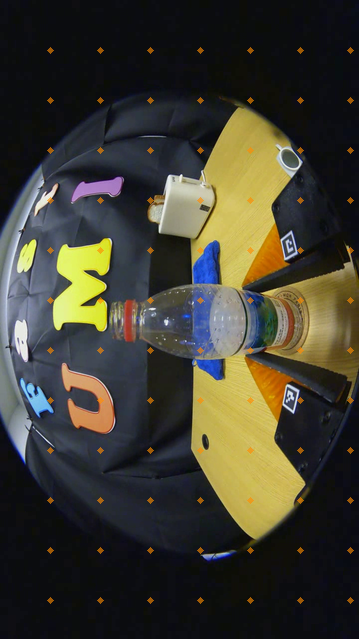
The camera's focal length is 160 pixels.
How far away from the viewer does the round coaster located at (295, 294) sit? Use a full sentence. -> In camera coordinates, the round coaster located at (295, 294) has a depth of 0.139 m.
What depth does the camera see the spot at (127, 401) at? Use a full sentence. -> The spot at (127, 401) is at a depth of 0.468 m.
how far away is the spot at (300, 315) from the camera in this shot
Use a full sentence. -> The spot at (300, 315) lies at roughly 0.129 m from the camera.
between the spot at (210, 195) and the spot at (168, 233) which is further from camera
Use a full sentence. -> Between the spot at (210, 195) and the spot at (168, 233), the more distant from the lens is the spot at (168, 233).
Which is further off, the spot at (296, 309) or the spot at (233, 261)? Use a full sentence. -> Of the pair the spot at (296, 309) and the spot at (233, 261), the one farther out is the spot at (233, 261).
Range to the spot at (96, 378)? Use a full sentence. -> Looking through the camera, the spot at (96, 378) is about 0.449 m away.
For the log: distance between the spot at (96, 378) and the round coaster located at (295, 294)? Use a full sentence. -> Between the spot at (96, 378) and the round coaster located at (295, 294), the distance is 0.621 m.
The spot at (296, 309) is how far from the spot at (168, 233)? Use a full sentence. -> The vector from the spot at (168, 233) to the spot at (296, 309) has a length of 0.503 m.
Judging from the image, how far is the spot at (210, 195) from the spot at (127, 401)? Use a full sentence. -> The spot at (210, 195) and the spot at (127, 401) are 0.715 m apart.
